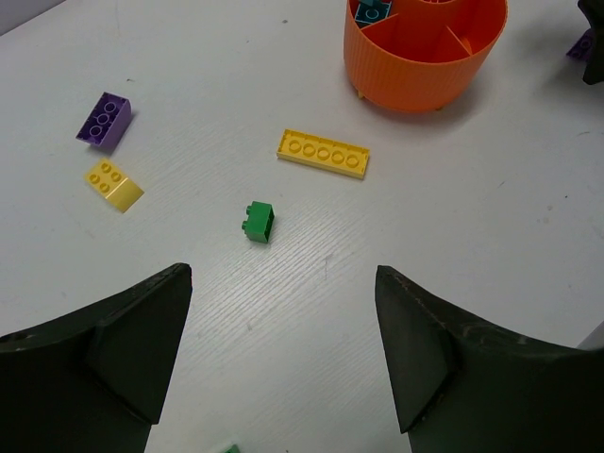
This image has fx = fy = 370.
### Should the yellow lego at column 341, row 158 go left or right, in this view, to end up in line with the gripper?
Left

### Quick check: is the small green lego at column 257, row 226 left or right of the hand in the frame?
Left

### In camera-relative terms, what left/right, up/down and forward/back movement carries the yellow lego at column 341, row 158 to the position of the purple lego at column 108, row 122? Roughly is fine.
Left 0.26 m, up 0.04 m, forward 0.01 m

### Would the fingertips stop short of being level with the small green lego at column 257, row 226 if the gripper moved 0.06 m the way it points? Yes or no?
Yes

